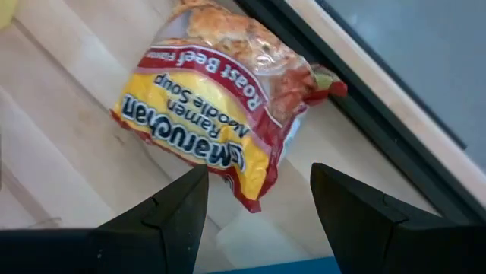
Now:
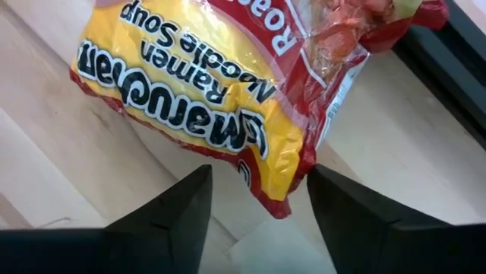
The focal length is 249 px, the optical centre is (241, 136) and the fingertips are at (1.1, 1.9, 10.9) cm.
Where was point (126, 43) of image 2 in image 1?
[157, 98]
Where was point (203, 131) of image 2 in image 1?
[205, 154]
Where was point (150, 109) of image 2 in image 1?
[171, 140]
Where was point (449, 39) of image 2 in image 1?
[356, 96]
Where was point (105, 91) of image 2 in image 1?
[139, 127]
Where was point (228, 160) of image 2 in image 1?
[219, 173]
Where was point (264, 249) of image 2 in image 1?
[241, 235]
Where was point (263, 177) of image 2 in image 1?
[242, 184]
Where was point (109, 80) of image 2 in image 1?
[143, 120]
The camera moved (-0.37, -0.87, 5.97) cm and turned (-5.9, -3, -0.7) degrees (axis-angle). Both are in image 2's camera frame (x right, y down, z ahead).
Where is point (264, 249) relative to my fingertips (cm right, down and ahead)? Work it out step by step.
Same point in image 1: (241, 235)
Lens distortion: small
Corrected for the turn = (241, 235) rotated by (5.9, 3, 0.7) degrees = (253, 207)
Disparity in y = 207 - 249 = -42 px
Pixels from centre = 207 - 136 = 71 px
Depth = (focal length * move down - pixels from centre * move ahead) / disparity = (249 * (-0.87) - 71 * 5.97) / (-42) = (-216.63 - 423.87) / (-42) = -640.5 / (-42) = 15.2 cm
Right of the camera = (x - centre x) * depth / focal length = (264 - 241) * 15.2 / 249 = 1.4 cm
Down from the camera = (y - centre y) * depth / focal length = (249 - 136) * 15.2 / 249 = 6.9 cm
Offset = (right, down, depth) - fingertips = (1.4, 6.9, 15.2) - (1.1, 1.9, 10.9) = (0.3, 5.0, 4.3) cm
Between the fingers? no
